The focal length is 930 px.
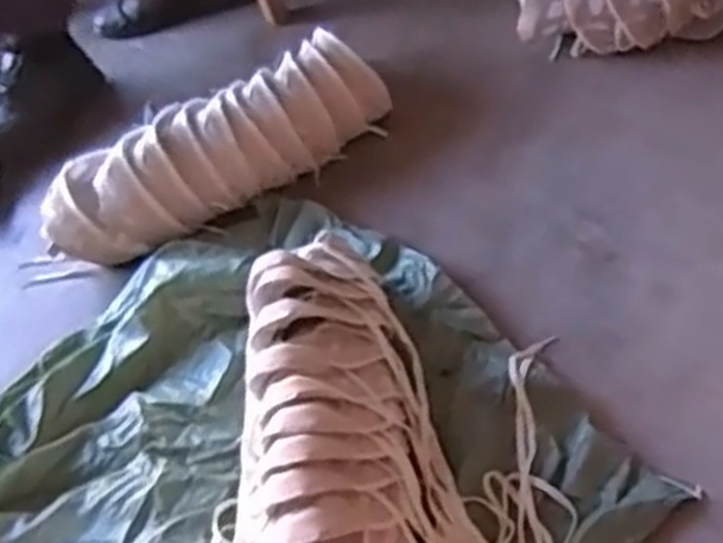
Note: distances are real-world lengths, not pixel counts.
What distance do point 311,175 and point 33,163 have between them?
531mm

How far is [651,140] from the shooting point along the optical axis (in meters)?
1.348

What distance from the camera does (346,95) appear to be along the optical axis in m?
1.428

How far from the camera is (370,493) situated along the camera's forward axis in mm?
927

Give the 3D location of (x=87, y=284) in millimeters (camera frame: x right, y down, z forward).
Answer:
(-376, 20, 1394)

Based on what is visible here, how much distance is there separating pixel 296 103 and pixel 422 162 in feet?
0.675

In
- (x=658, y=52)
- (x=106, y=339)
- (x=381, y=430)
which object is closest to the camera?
(x=381, y=430)

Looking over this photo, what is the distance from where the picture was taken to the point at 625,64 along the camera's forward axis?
1.504 meters

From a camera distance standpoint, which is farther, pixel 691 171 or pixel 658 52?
pixel 658 52

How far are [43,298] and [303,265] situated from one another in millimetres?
484

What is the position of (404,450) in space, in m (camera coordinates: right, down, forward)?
(0.048, 0.194, 1.005)

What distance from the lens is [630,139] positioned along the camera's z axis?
1359 millimetres

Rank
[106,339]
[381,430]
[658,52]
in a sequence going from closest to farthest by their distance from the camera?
1. [381,430]
2. [106,339]
3. [658,52]

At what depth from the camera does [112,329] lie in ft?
4.101

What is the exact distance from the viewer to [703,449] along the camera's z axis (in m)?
1.018

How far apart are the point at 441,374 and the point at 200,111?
1.714 ft

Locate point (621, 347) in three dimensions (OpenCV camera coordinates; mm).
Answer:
(327, 96, 1134)

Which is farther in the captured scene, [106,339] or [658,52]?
[658,52]

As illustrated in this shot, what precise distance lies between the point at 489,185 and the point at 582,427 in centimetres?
45.5

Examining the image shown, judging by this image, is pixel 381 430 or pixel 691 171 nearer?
pixel 381 430

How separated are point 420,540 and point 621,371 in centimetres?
34.1

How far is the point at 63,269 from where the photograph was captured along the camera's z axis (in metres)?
1.396

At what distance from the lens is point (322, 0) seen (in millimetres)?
1790
